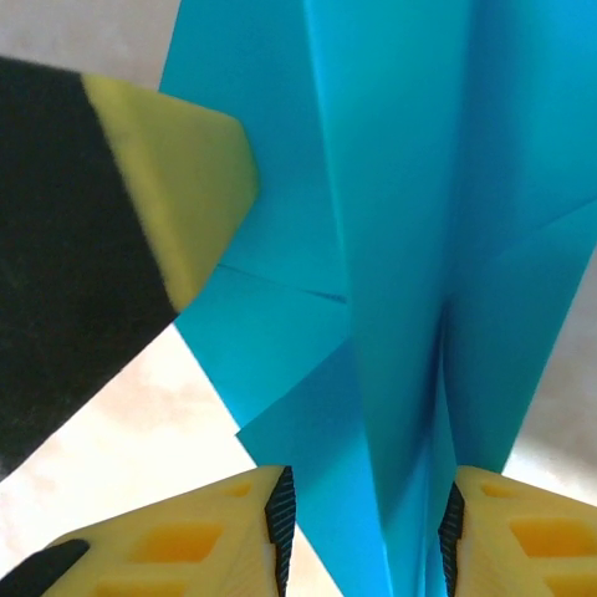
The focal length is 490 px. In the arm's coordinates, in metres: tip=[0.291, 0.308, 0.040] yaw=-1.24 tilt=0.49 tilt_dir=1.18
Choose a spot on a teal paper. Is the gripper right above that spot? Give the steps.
Teal paper: pixel (435, 139)
Where the gripper would land: (392, 455)
Offset right in the image ~ 0.008 m
Offset up in the image ~ 0.067 m
Image right, in the arm's axes = (cos(yaw), sin(yaw)) = (cos(-1.24), sin(-1.24)) = (0.325, -0.946)
Image up, in the arm's axes = (-sin(yaw), cos(yaw)) = (0.946, 0.325)
Move = offset right * image right + offset up * image up = 0.008 * (0.325, -0.946) + 0.067 * (0.946, 0.325) = (0.066, 0.014) m
New position = tip + move = (0.291, 0.308) + (0.066, 0.014) = (0.357, 0.322) m
Distance to move = sqrt(0.066**2 + 0.014**2) = 0.067 m
Lined up (within 0.02 m)? 0.067 >= 0.02, so no
